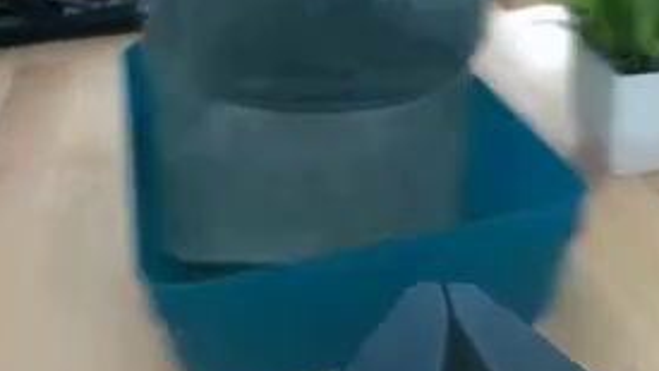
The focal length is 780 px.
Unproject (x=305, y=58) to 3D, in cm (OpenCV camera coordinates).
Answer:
(-1.0, -5.5, 33.8)

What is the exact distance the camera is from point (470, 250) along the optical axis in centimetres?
30.3

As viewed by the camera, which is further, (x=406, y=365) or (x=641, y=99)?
(x=641, y=99)

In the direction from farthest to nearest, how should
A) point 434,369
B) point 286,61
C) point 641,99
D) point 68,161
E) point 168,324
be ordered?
point 68,161, point 641,99, point 286,61, point 168,324, point 434,369

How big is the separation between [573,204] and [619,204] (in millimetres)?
122

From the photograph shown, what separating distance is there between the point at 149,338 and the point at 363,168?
121 mm

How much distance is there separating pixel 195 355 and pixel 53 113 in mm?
318

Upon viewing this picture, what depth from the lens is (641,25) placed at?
15.09 inches

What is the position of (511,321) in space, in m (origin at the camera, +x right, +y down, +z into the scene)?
(0.022, 0.016, 0.092)

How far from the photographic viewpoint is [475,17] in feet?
1.205

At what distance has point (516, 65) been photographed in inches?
22.73

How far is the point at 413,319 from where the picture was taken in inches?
3.58

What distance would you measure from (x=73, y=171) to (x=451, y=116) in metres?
0.248

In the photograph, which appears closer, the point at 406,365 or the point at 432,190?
the point at 406,365

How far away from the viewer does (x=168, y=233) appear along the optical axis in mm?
346

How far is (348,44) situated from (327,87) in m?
0.021

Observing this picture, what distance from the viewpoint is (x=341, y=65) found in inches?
13.33

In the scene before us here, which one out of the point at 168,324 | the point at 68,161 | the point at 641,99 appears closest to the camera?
the point at 168,324

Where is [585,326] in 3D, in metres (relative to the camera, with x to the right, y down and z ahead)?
(0.113, 0.062, 0.338)

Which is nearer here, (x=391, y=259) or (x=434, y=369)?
(x=434, y=369)

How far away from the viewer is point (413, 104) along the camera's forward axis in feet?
1.163

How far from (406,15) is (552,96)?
0.732ft

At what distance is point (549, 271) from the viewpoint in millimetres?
322
